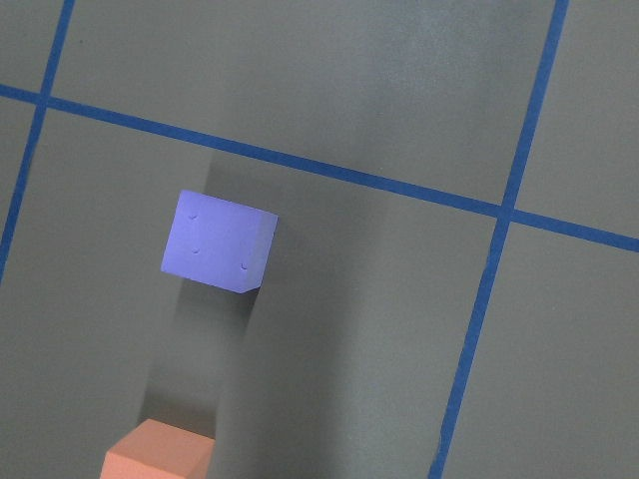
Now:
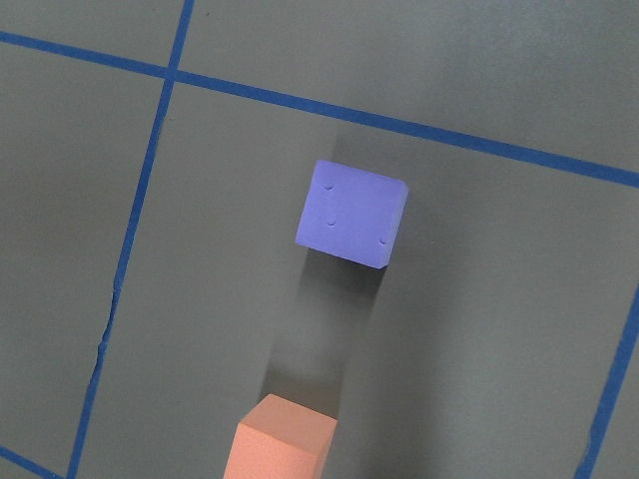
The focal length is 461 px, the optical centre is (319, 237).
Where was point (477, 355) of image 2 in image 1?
[343, 369]
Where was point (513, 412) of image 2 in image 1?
[376, 419]
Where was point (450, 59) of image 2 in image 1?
[313, 96]
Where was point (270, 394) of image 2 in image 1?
[147, 420]
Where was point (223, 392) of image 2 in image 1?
[100, 421]
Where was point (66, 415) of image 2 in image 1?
out of view
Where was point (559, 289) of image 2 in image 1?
[411, 305]
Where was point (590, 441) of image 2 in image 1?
[441, 441]
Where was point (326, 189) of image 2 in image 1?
[191, 218]
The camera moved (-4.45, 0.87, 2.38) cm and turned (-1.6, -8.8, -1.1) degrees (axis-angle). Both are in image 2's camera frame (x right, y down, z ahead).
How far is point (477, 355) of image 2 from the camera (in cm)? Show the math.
Same point in image 1: (343, 369)
Lens distortion: small
With the camera's turn undone = (343, 369) rotated by (1.6, 8.8, 1.1) degrees = (412, 359)
Disparity in x = 412 - 477 = -65 px
Pixels from centre = 412 - 319 = 93 px
Depth = (focal length * move right - pixels from centre * move ahead) / disparity = (461 * (-4.45) - 93 * 2.38) / (-65) = (-2051.45 - 221.34) / (-65) = -2272.79 / (-65) = 35.0 cm
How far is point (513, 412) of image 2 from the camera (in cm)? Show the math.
Same point in image 1: (376, 419)
Lens distortion: small
With the camera's turn undone = (376, 419) rotated by (1.6, 8.8, 1.1) degrees = (445, 411)
Disparity in x = 445 - 513 = -68 px
Pixels from centre = 445 - 319 = 126 px
Depth = (focal length * move right - pixels from centre * move ahead) / disparity = (461 * (-4.45) - 126 * 2.38) / (-68) = (-2051.45 - 299.88) / (-68) = -2351.33 / (-68) = 34.6 cm
